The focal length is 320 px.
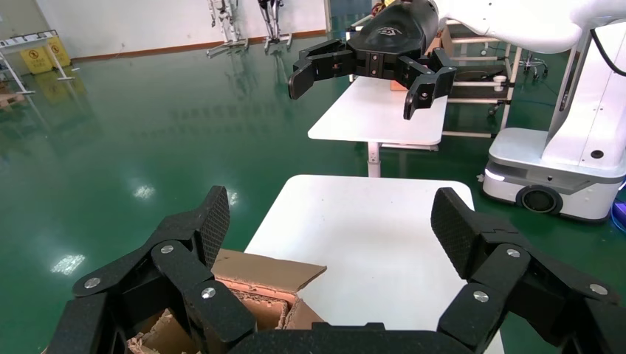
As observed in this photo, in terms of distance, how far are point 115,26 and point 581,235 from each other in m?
8.619

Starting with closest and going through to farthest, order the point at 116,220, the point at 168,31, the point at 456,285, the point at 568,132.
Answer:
1. the point at 456,285
2. the point at 568,132
3. the point at 116,220
4. the point at 168,31

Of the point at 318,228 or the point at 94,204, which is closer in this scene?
the point at 318,228

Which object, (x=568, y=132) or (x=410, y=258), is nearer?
(x=410, y=258)

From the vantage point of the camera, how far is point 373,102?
67.65 inches

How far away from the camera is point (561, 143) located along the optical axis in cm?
153.7

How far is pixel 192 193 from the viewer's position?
2.573 meters

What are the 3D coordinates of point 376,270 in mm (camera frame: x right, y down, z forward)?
(153, 220, 789)

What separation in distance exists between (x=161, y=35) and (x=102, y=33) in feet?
4.103

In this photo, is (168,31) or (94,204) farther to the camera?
(168,31)

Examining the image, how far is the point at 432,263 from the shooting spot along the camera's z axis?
0.790m

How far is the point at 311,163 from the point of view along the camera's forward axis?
2798mm

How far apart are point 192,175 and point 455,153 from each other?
2178 mm

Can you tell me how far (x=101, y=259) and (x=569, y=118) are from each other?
8.919 feet

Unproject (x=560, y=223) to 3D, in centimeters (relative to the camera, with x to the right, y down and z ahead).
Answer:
(134.9, 23.1, 173.8)

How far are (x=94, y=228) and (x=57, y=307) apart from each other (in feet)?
2.174

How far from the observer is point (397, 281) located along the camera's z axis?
75.9 centimetres

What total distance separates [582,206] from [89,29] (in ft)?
29.196

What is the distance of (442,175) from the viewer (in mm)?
2213

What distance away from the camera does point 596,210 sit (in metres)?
1.612

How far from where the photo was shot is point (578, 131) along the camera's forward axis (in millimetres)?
1478

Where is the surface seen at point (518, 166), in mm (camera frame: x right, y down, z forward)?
(1040, -74, 1620)

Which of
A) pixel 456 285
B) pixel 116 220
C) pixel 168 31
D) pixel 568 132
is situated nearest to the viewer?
pixel 456 285
